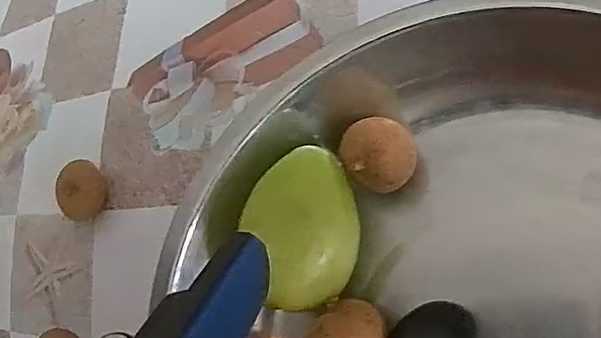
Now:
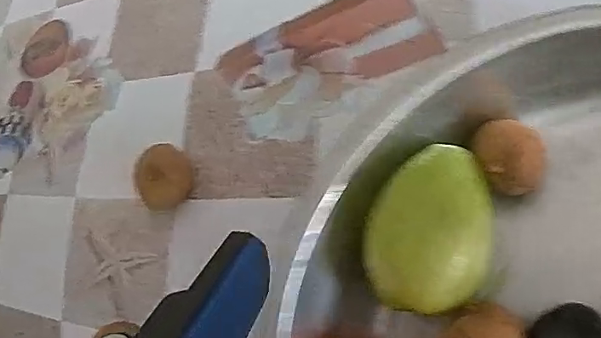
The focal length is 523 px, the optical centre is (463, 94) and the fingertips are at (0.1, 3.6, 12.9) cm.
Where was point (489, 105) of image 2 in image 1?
[359, 104]
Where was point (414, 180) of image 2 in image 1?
[275, 182]
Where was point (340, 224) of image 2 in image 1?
[215, 227]
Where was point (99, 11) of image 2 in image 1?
[34, 38]
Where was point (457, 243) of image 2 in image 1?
[317, 242]
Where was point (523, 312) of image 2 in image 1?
[391, 310]
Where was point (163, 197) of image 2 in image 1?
[80, 210]
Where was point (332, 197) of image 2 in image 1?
[202, 201]
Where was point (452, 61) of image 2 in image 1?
[317, 62]
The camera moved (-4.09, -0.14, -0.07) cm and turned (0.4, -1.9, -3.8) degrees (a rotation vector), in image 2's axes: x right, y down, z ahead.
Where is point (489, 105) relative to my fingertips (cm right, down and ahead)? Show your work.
Same point in image 1: (359, 104)
Lens distortion: small
Corrected for the turn = (359, 104) rotated by (-0.4, 1.9, 3.8) degrees = (376, 101)
Parallax in x = 376 - 489 = -113 px
Pixels from centre = 376 - 463 = -87 px
Depth = (focal length * move right - pixels from centre * move ahead) / parallax = (523 * (-4.09) - (-87) * (-0.07)) / (-113) = (-2139.07 - 6.09) / (-113) = -2145.16 / (-113) = 19.0 cm
Right of the camera = (x - centre x) * depth / focal length = (489 - 463) * 19.0 / 523 = 0.9 cm
Down from the camera = (y - centre y) * depth / focal length = (105 - 94) * 19.0 / 523 = 0.4 cm
From the fingertips = (right, down, depth) - fingertips = (0.9, 0.4, 19.0) - (0.1, 3.6, 12.9) = (0.8, -3.2, 6.1) cm
Between the fingers? no
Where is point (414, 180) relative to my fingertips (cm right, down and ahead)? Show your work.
Same point in image 1: (275, 182)
Lens distortion: too large to triangulate
Depth ≈ 15.9 cm
Right of the camera = (x - centre x) * depth / focal length = (414 - 463) * 15.9 / 523 = -1.5 cm
Down from the camera = (y - centre y) * depth / focal length = (180 - 94) * 15.9 / 523 = 2.6 cm
From the fingertips = (right, down, depth) - fingertips = (-1.5, 2.6, 15.9) - (0.1, 3.6, 12.9) = (-1.6, -1.0, 3.0) cm
Between the fingers? no
